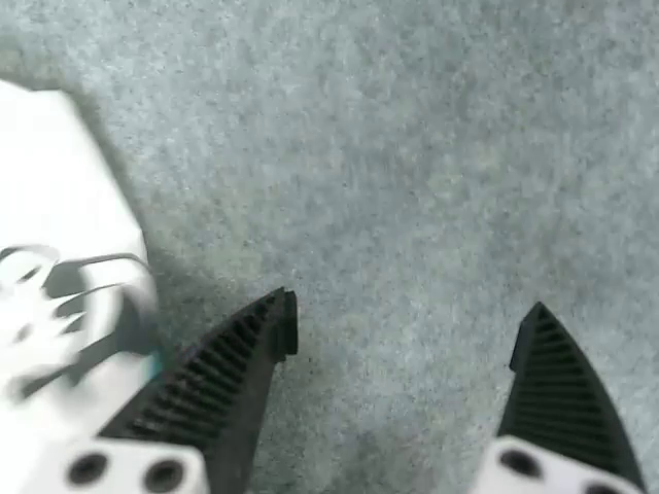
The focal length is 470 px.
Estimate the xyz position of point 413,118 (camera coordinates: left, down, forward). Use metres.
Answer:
(-0.037, -0.051, 0.196)

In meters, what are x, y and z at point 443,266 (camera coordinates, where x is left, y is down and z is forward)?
(-0.054, 0.011, 0.212)

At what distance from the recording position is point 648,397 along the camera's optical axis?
22.2 centimetres

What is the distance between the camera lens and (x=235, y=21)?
0.624 feet

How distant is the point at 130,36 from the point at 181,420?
0.170 m

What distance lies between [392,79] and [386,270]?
0.082 meters

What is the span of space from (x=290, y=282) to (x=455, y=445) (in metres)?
0.118

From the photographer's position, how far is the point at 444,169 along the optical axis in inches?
7.90

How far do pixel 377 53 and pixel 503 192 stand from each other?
7.9cm

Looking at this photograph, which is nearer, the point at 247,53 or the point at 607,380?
the point at 247,53

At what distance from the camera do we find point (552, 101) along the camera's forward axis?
19.0 centimetres

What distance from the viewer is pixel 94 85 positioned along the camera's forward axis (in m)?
0.201

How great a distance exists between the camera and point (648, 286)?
8.18 inches

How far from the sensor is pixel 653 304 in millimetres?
210

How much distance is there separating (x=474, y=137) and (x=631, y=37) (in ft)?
0.226

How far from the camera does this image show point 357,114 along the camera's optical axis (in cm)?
19.7

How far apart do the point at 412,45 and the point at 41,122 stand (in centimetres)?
16.3

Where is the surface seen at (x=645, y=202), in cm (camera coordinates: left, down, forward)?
(-13.6, -1.7, 19.8)

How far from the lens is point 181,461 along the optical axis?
2.87 inches
